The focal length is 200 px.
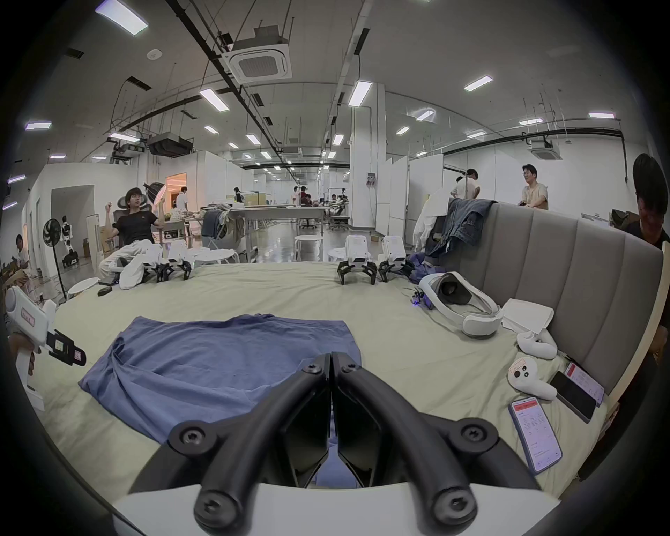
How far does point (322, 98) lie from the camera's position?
16.211ft

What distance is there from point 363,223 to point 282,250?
306.7 cm

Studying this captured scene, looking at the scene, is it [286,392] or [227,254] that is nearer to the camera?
[286,392]

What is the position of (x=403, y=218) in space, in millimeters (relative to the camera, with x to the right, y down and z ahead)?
(1313, -969, 3611)

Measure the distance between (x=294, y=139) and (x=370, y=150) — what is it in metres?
3.110

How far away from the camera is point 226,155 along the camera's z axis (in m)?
6.223

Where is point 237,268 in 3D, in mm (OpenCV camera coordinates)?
(-496, -1, 920)

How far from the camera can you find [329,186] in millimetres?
6710

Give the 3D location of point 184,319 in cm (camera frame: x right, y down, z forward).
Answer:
(-44.0, 14.8, 45.5)

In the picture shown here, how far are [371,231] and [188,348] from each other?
18.766 ft

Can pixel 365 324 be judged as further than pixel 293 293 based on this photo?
No

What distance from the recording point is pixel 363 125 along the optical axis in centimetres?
507.9

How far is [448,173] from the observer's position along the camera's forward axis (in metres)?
6.521

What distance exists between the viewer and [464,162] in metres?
6.288

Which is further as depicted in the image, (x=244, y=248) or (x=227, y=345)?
(x=244, y=248)

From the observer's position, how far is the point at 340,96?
15.587 ft

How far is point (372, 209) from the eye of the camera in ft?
19.185

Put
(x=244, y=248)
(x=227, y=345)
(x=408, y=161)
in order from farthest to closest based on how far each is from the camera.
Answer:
(x=408, y=161) > (x=244, y=248) > (x=227, y=345)

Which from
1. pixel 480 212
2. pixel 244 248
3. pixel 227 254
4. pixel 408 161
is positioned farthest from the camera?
pixel 408 161

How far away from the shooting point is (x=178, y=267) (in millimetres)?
771

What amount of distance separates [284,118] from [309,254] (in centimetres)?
656.9

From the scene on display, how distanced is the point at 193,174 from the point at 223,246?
5384 mm

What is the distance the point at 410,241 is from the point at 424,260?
302.2 cm
